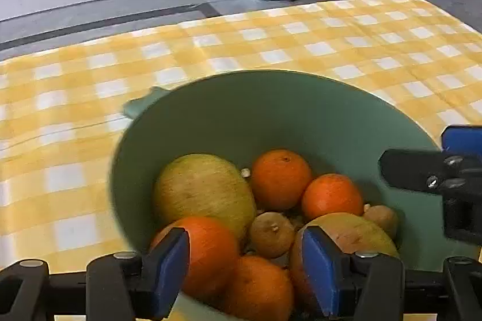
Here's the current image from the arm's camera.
If the image were rotated 180 degrees, which side of the small orange at <279, 175> would the yellow-green fruit at <202, 185> be on, left or right? Right.
If I stand where the camera is, which way do I move my hand to go from the yellow-green fruit at <202, 185> to the small orange at <279, 175>, right or left? Right.
